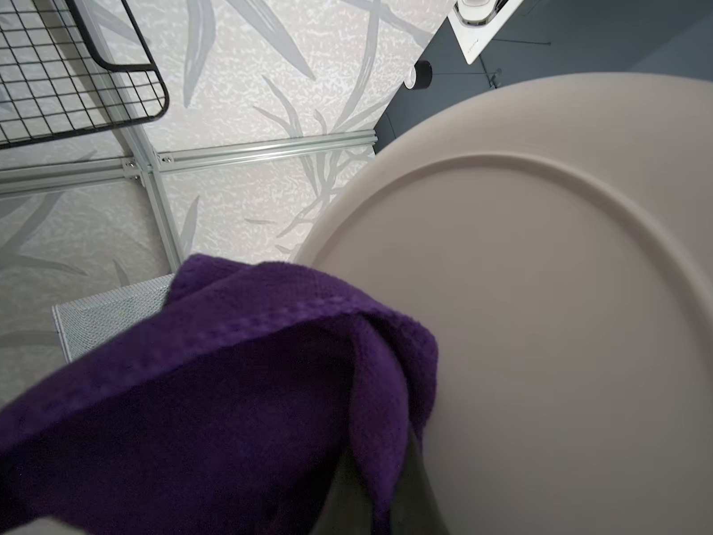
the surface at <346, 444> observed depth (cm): 8.1
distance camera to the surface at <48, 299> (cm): 59.1
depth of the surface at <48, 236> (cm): 60.5
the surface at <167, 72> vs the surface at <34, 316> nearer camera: surface at <167, 72>
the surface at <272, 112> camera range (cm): 66.5
